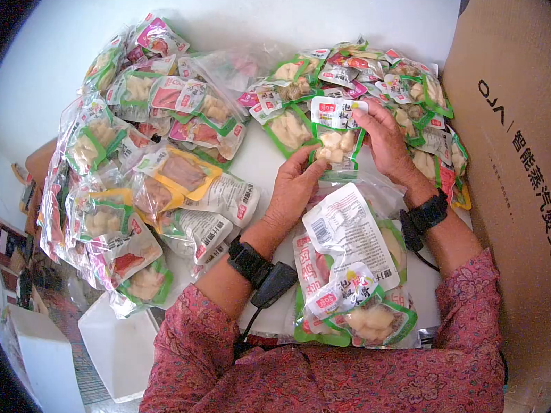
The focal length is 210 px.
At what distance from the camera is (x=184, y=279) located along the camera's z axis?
12.25 inches

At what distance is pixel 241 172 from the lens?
380 millimetres

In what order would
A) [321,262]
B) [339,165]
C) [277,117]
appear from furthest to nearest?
[277,117] > [339,165] > [321,262]

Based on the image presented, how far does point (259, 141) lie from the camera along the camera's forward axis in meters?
0.428

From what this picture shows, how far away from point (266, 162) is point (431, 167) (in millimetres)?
316

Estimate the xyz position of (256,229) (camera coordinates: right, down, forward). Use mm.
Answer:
(-25, 30, 279)

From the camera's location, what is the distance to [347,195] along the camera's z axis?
0.255 m

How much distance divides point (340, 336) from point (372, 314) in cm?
6.1

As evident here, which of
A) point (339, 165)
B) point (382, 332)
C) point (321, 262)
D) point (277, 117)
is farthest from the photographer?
point (277, 117)

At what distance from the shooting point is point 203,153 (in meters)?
0.373

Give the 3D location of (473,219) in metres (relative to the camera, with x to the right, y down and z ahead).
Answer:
(0.378, 0.027, 0.277)

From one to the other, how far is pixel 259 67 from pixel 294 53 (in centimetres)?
9.5

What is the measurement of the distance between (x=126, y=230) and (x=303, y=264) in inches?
10.51

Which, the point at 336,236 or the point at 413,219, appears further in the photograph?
the point at 413,219

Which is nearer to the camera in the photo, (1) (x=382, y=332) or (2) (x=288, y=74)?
(1) (x=382, y=332)

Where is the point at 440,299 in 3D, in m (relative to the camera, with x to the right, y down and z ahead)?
(0.252, 0.146, 0.232)

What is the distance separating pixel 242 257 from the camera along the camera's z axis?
265mm

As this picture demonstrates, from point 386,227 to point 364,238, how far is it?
7.0 centimetres

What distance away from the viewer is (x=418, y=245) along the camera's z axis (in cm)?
26.7

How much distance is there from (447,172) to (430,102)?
14.3 centimetres

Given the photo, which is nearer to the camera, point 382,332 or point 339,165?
point 382,332

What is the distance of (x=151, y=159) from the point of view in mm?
294

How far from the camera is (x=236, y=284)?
261 mm
